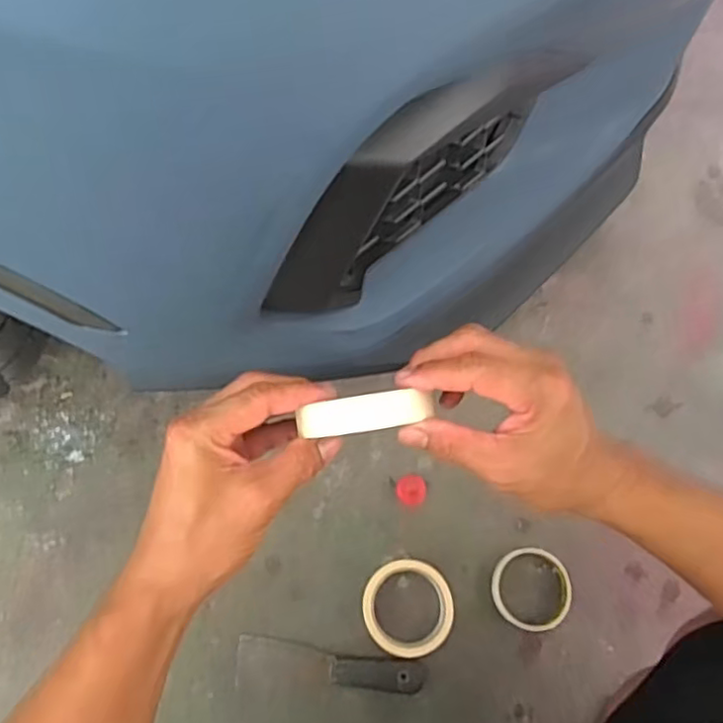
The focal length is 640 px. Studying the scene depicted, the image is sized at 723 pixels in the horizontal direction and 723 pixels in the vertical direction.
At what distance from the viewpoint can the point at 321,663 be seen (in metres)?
0.691

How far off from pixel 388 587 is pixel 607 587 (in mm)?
244

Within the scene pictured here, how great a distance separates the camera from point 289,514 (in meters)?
0.741

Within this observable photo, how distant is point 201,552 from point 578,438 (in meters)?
0.210

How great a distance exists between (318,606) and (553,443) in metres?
0.447

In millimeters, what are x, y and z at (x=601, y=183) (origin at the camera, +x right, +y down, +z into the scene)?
(247, -183, 659)

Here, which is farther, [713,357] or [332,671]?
[713,357]

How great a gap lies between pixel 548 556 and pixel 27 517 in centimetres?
59.7

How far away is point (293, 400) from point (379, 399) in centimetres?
4.9

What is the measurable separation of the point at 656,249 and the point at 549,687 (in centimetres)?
55.1

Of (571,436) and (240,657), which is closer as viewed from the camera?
(571,436)

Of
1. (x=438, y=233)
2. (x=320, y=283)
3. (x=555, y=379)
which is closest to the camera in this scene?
(x=555, y=379)

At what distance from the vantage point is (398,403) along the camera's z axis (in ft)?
1.184

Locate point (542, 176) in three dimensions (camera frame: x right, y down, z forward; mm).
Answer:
(173, -177, 612)

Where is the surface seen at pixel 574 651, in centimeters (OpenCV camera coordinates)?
(23.1, 31.5, 70.4)

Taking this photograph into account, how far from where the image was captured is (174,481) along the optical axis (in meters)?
0.332

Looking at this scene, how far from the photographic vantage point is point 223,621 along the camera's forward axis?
0.701 meters

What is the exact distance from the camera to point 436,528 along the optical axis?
742mm

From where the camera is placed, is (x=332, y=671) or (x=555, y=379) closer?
(x=555, y=379)

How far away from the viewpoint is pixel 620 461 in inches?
14.33

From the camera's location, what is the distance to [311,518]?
740 mm

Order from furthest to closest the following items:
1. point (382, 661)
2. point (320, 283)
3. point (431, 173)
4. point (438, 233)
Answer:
1. point (382, 661)
2. point (438, 233)
3. point (431, 173)
4. point (320, 283)

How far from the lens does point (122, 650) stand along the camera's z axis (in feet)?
1.035
